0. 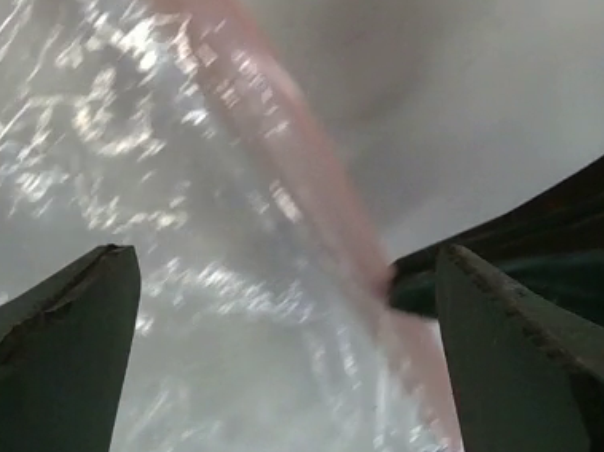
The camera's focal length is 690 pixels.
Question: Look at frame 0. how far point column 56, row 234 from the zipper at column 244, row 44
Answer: 9.2 centimetres.

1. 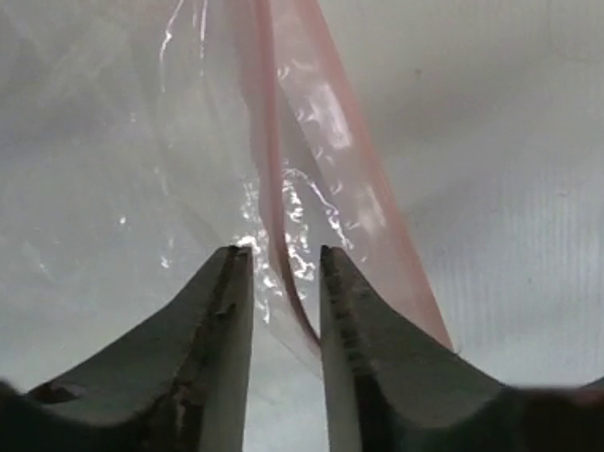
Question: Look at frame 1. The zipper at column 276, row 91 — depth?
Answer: 21.4 centimetres.

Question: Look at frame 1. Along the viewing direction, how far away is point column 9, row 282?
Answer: 20.9 centimetres.

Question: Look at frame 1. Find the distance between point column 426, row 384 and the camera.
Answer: 7.6 centimetres.

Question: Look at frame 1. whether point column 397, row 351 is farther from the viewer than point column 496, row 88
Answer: No.

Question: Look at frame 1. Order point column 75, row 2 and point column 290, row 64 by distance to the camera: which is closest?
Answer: Point column 75, row 2.

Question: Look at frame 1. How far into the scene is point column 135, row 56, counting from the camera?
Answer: 19.5 centimetres.

